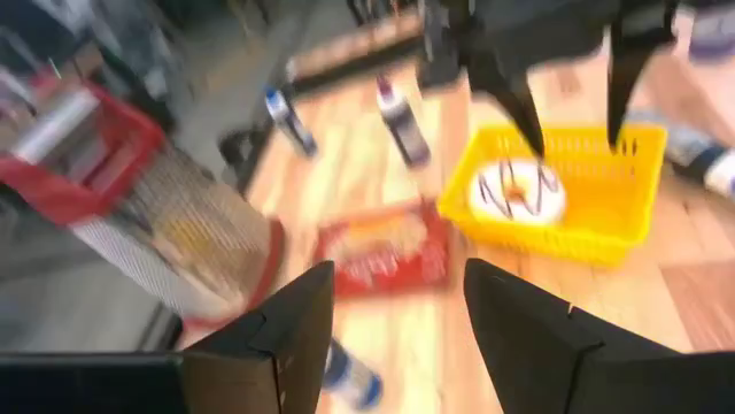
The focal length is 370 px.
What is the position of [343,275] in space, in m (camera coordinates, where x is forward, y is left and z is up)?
(0.383, 0.027, -0.066)

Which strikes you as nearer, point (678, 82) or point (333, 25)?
point (678, 82)

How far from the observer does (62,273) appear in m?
2.680

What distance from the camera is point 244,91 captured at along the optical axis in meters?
3.451

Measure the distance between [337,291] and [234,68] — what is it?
4293 mm

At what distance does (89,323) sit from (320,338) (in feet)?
8.712

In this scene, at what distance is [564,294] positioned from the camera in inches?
11.57

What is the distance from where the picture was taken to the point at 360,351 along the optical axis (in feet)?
1.114

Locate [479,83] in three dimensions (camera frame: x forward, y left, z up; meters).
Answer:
(0.254, -0.075, 0.087)

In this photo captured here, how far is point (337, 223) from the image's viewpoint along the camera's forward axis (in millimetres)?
443

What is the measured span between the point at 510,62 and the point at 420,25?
21.98 inches

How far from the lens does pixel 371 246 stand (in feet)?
1.300

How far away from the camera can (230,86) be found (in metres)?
3.737

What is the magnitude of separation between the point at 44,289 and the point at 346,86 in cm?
311.4

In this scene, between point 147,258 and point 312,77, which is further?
point 312,77

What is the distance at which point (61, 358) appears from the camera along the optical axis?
1.35 inches

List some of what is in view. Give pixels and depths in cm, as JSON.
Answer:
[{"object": "basket", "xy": [574, 197], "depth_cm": 34.2}]

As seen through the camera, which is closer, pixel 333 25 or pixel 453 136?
pixel 453 136
